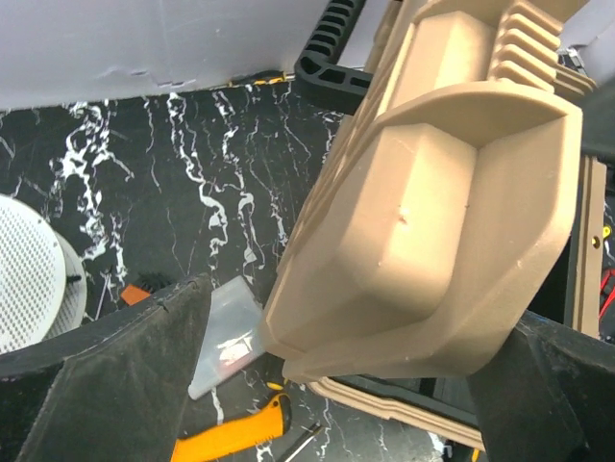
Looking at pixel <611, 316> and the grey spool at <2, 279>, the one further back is pixel <611, 316>.
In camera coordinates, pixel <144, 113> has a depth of 565 millimeters.
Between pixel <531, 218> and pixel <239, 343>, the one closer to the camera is pixel <531, 218>.
